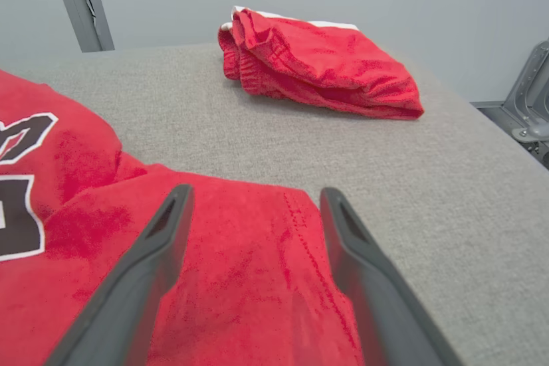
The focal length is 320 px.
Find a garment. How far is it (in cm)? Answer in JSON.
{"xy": [310, 62], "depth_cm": 23.0}
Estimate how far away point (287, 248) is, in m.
0.15
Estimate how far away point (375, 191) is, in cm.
19.9
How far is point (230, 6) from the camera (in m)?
0.60
